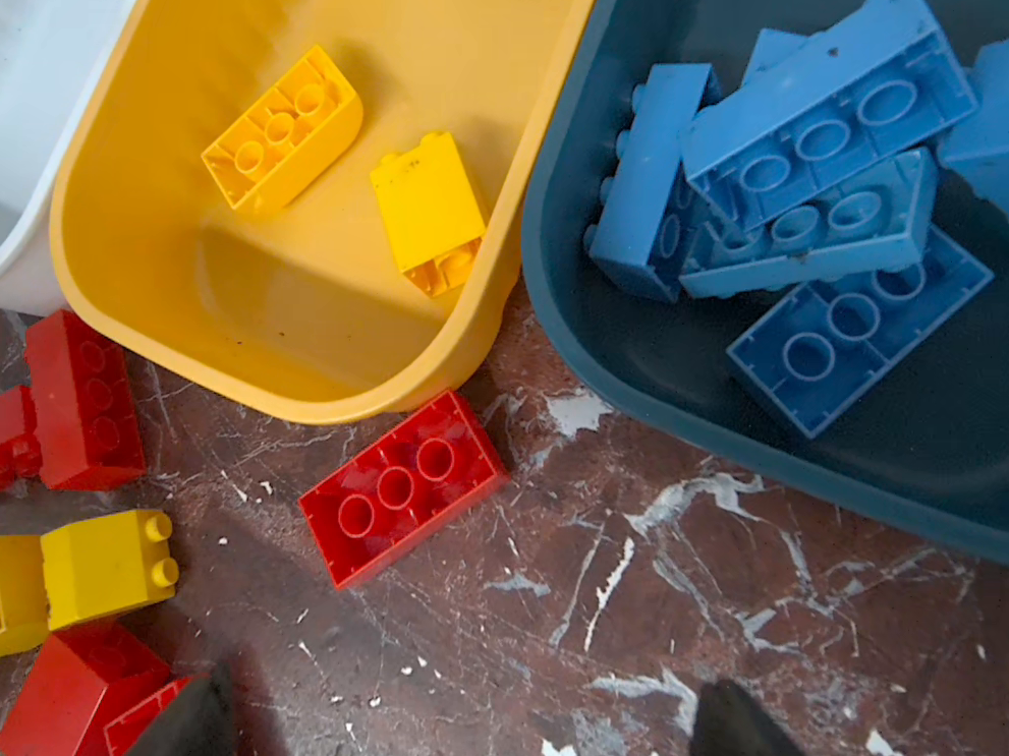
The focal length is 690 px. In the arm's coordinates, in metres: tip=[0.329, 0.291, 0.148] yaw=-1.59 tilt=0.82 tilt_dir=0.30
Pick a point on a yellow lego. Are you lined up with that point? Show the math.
Yellow lego: at (108, 560)
Going straight down, the gripper lands at: (583, 616)
Offset right in the picture ≈ -0.167 m
Offset up in the picture ≈ 0.016 m
Picture right, in the arm's axes = (cos(yaw), sin(yaw)) = (cos(-1.59), sin(-1.59)) = (-0.019, -1.000)
Picture up, in the arm's axes = (-sin(yaw), cos(yaw)) = (1.000, -0.019)
Move = offset right * picture right + offset up * picture up = -0.167 * (-0.019, -1.000) + 0.016 * (1.000, -0.019) = (0.019, 0.167) m
New position = tip + move = (0.329, 0.291) + (0.019, 0.167) = (0.348, 0.458) m
Length of the move = sqrt(0.019^2 + 0.167^2) = 0.168 m
Lined up (within 0.02 m)? 0.168 >= 0.02, so no
